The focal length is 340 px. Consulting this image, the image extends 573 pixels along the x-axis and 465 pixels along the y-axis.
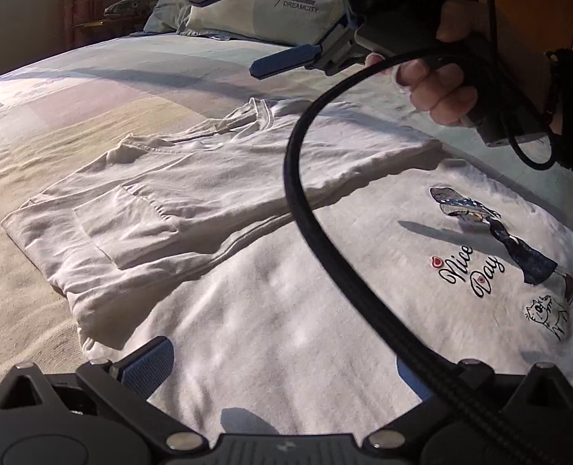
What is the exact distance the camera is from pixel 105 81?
22.20 inches

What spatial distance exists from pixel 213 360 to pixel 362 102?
50.9 cm

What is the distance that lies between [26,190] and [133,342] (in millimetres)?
231

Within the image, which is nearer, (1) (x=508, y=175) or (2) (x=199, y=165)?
(2) (x=199, y=165)

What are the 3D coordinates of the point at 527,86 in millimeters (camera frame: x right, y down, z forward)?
(142, -90, 154)

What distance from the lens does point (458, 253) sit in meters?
0.27

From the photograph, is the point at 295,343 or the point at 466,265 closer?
the point at 295,343

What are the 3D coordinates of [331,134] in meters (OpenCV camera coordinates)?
(0.054, -0.119, 0.403)

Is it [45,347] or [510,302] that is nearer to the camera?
[45,347]

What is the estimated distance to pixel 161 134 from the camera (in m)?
0.38

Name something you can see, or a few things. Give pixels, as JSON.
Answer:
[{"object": "thick braided black cable", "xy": [304, 206]}]

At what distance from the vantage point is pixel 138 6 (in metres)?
1.39

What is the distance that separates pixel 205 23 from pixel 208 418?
1214 millimetres

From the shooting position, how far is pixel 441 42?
148 millimetres

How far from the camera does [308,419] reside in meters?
0.15

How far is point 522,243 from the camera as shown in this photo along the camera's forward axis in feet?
0.95

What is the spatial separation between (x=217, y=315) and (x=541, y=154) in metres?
0.67

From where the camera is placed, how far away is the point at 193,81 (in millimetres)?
547
